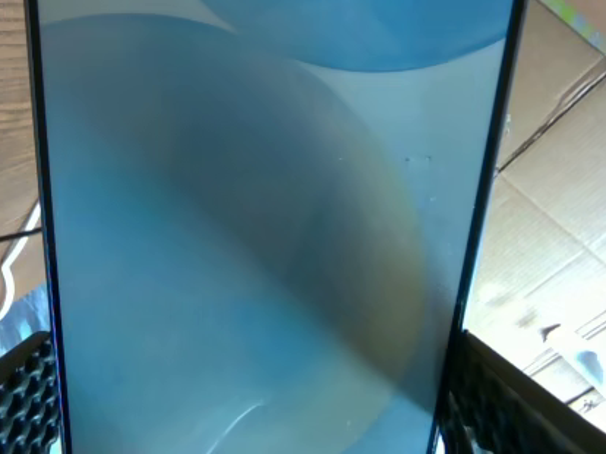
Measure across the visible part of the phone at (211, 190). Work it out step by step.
Physical size ≈ 7.1 cm
Opposite edges: (43, 190), (489, 190)
Size in pixels = 489 - 43 = 446 px
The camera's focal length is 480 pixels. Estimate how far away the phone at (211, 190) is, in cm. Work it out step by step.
Depth = focal length * physical size / size in pixels = 480 * 7.1 / 446 = 7.6 cm
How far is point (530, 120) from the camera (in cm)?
73.6
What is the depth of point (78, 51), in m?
0.070
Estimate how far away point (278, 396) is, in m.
0.088
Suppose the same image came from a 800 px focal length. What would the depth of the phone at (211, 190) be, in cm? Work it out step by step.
Depth = focal length * physical size / size in pixels = 800 * 7.1 / 446 = 12.7 cm
